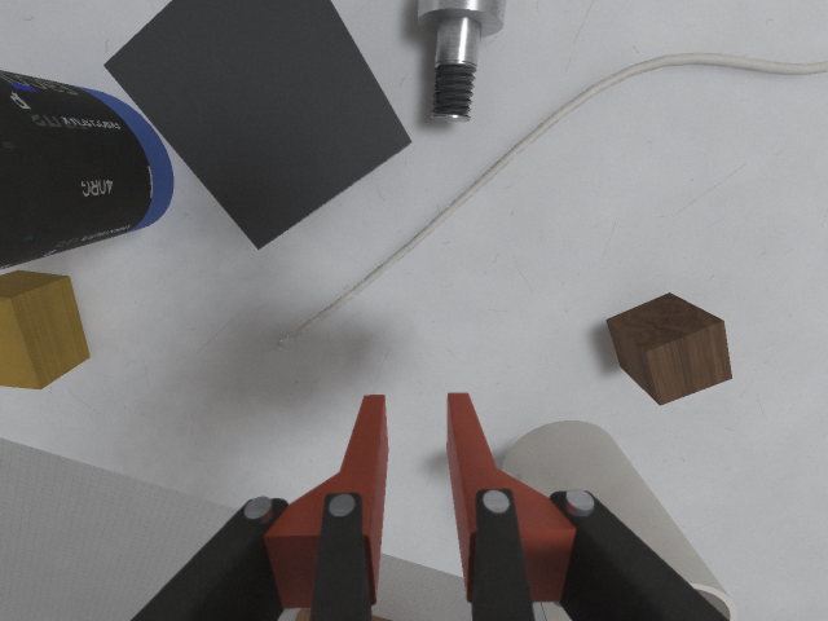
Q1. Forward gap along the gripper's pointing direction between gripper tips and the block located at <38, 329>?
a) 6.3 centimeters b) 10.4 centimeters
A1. a)

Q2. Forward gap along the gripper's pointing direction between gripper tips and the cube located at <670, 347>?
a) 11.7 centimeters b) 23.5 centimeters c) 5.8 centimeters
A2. c)

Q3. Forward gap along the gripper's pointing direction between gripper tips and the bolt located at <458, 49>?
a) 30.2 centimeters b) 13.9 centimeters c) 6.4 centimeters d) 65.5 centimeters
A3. c)

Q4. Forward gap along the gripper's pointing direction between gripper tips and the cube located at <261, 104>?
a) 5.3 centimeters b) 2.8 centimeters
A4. b)

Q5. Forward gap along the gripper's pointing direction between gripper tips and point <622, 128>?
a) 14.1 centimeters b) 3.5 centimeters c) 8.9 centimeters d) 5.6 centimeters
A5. c)

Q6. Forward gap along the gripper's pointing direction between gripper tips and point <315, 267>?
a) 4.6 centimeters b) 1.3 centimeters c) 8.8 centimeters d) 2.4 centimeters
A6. c)

